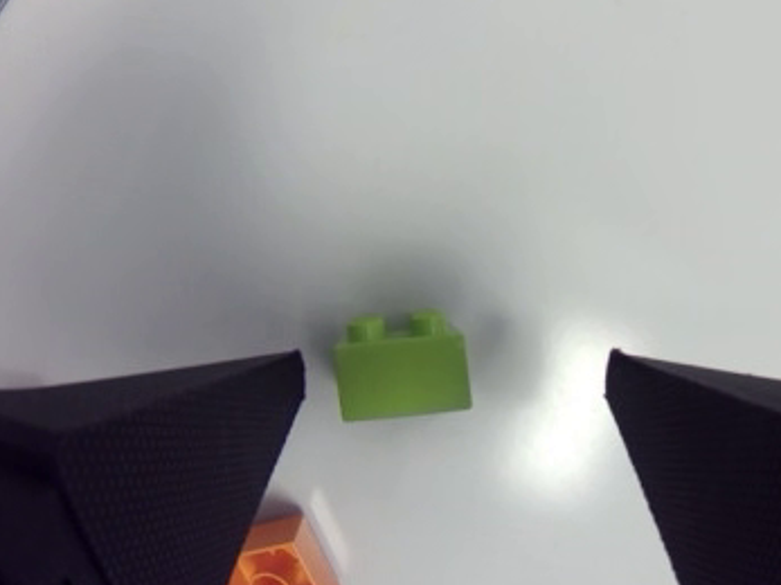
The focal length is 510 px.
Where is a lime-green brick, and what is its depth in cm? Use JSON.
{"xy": [404, 365], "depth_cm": 11.7}
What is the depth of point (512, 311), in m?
0.15
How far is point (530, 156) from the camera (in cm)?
15.7
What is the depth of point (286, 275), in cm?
14.5
